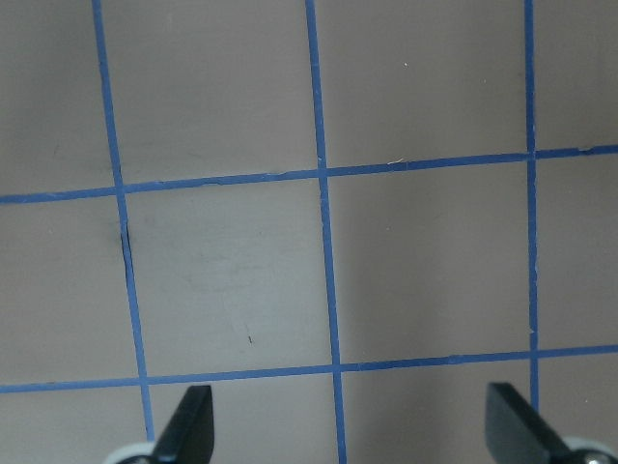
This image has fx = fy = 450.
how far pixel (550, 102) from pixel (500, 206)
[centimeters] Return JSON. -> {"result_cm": 12.8}
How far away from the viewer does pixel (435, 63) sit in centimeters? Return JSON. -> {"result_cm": 50.3}
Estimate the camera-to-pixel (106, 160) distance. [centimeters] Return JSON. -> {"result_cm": 52.5}
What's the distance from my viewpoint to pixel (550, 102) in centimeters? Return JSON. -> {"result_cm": 50.6}
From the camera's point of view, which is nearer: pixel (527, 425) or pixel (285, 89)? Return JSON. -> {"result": "pixel (527, 425)"}
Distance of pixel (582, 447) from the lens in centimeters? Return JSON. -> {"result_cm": 55.3}
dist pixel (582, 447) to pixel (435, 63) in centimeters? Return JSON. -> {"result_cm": 50.2}
